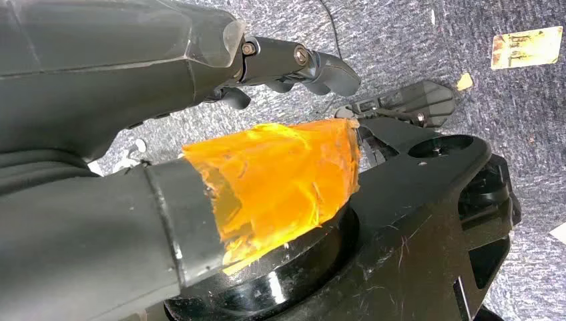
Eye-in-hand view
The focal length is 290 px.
Please tell me the depth of the surface at x=485, y=48 as seen from the camera. [centimetres] -> 49.3
Please tell me the depth of the surface at x=404, y=33 as seen from the camera. [centimetres] -> 54.0
Please tell me the depth of the surface at x=551, y=116 as seen from the camera. [centimetres] -> 48.7
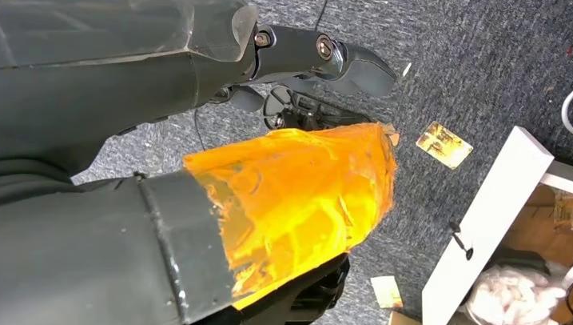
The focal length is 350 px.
Please tell me the depth of the surface at x=423, y=150 as seen from the camera. [centimetres] -> 63.6
Please tell me the depth of the surface at x=451, y=138 as seen from the camera. [centimetres] -> 61.0
Please tell me the depth of the surface at x=356, y=34 as seen from the camera. [centimetres] -> 61.2
